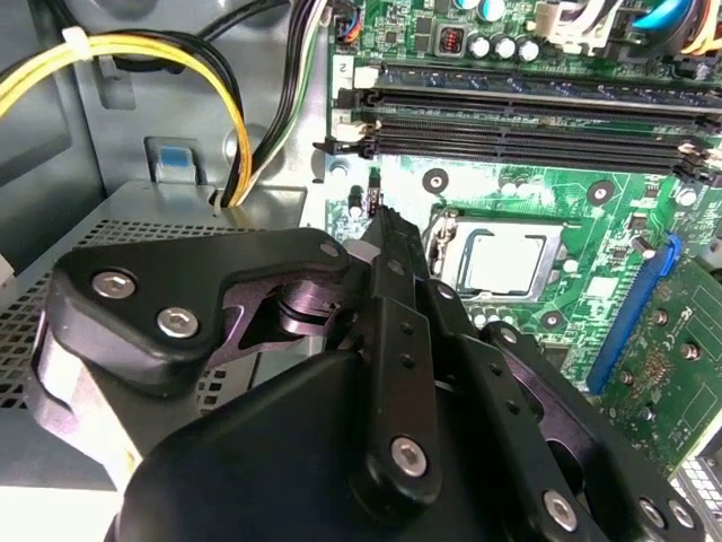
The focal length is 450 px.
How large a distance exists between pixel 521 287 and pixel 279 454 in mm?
188

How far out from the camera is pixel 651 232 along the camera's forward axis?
211 millimetres

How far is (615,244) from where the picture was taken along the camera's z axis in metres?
0.216

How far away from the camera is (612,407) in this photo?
24.4 cm

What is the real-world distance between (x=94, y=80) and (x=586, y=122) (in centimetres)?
20.9

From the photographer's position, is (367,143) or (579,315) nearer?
(367,143)

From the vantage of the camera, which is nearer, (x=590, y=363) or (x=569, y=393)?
(x=569, y=393)

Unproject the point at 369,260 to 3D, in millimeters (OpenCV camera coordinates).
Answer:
(3, -2, 128)

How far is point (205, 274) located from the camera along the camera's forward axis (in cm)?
8.4

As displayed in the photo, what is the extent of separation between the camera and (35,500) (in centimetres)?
9.1

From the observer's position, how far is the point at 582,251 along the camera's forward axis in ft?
0.718

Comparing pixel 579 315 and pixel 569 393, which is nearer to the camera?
pixel 569 393

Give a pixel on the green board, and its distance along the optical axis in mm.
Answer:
(587, 294), 233 mm

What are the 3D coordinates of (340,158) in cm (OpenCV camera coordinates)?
(-0.9, -4.8, 19.6)

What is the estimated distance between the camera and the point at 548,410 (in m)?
0.103

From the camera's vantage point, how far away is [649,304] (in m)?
0.218

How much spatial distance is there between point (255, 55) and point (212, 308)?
0.469 feet

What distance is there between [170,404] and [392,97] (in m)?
0.145
